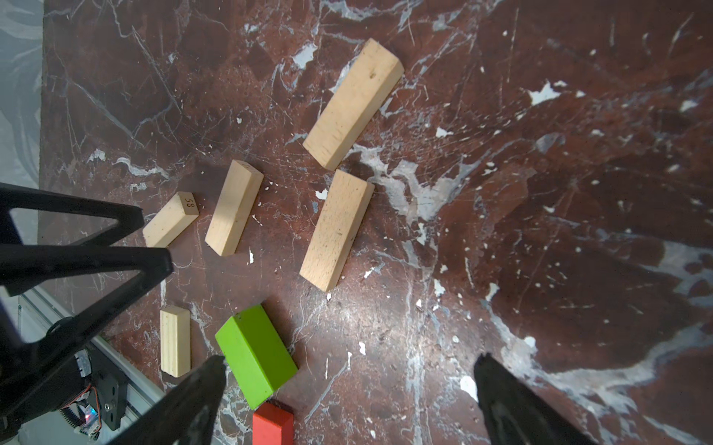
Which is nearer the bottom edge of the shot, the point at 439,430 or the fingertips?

the point at 439,430

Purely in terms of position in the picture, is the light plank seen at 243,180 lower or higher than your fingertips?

higher

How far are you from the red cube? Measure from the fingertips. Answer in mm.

153 mm

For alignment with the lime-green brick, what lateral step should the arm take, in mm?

left by 59 mm

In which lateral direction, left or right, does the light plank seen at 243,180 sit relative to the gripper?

left

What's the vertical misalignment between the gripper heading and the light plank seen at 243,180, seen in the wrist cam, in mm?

up by 26 mm

